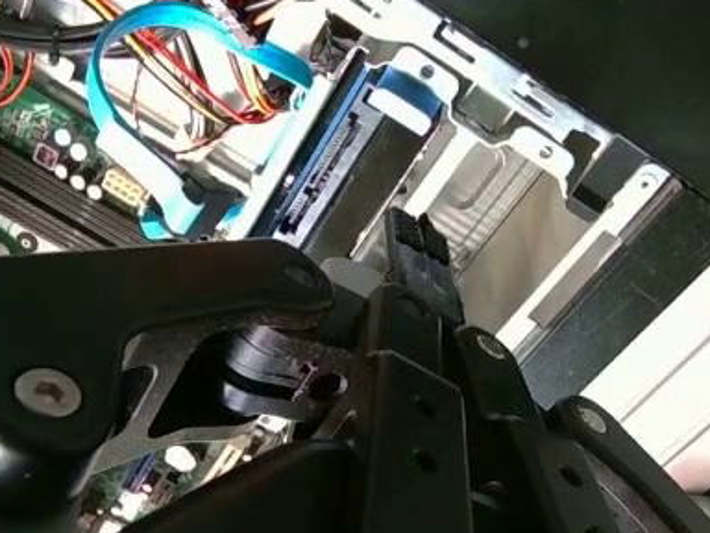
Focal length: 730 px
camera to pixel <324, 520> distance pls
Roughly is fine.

approx. 77 millimeters

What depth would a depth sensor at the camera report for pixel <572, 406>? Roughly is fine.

approx. 121 millimeters

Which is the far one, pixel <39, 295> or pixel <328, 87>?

pixel <328, 87>

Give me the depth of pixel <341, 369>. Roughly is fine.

approx. 114 millimeters

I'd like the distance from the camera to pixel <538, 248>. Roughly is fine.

approx. 278 millimeters

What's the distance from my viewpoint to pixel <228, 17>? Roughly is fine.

approx. 169 millimeters

